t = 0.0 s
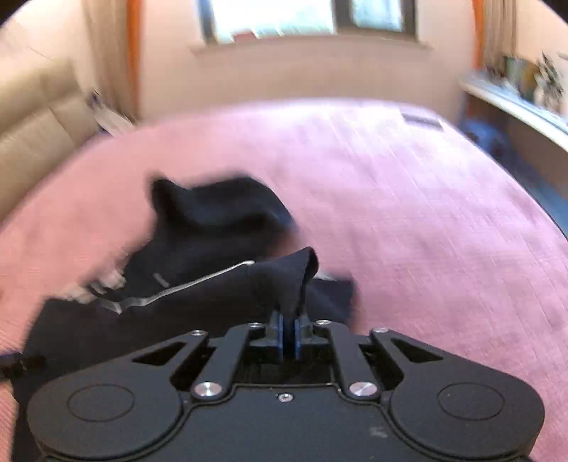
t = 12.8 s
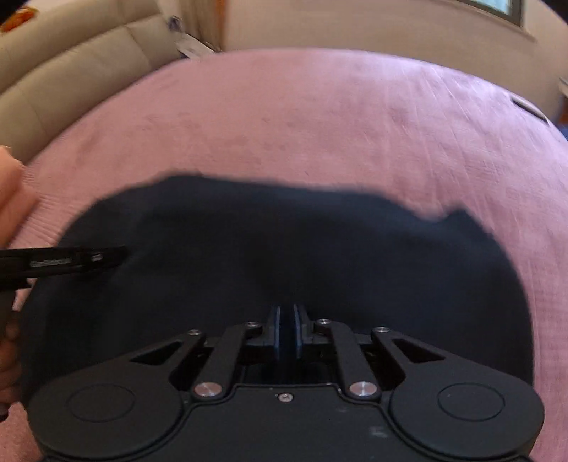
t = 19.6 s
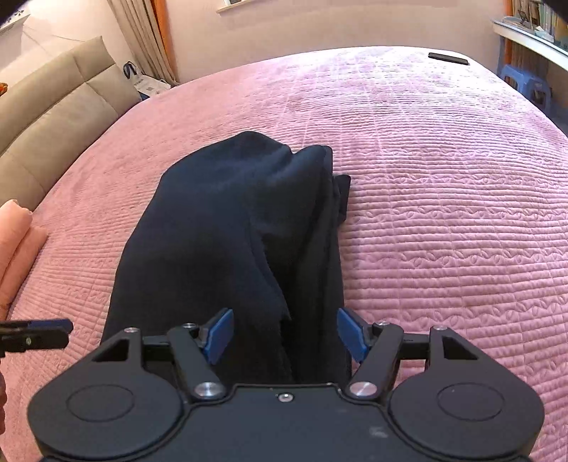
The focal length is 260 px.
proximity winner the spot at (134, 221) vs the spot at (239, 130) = the spot at (134, 221)
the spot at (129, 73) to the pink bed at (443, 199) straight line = 88.9 in
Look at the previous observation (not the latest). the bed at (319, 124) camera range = 15.2 in
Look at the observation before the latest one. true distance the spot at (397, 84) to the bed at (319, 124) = 13.6 in
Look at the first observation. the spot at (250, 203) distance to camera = 16.5 in
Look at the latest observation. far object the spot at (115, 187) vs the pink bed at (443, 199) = the spot at (115, 187)
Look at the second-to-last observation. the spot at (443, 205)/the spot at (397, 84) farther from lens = the spot at (397, 84)
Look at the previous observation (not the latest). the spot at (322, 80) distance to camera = 21.6 in
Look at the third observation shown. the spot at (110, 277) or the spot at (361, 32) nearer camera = the spot at (110, 277)
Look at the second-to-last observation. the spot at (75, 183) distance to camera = 14.8 in
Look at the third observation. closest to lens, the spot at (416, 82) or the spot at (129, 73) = the spot at (416, 82)
